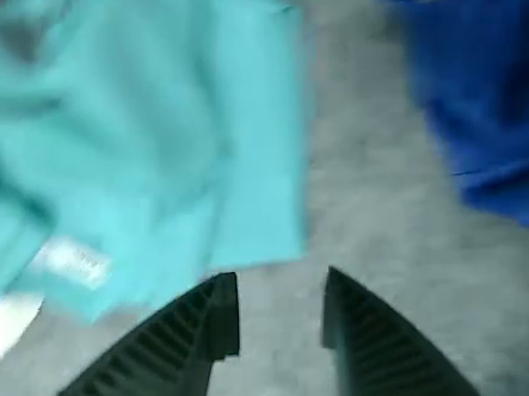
> Looking at this picture, how long is the small white tag near (67, 263) in cm?
3
> Determine whether the small white tag near (67, 263) is narrower than 3 cm.
Yes.
> Estimate depth: the teal shirt near (93, 123). Give it in cm.
21
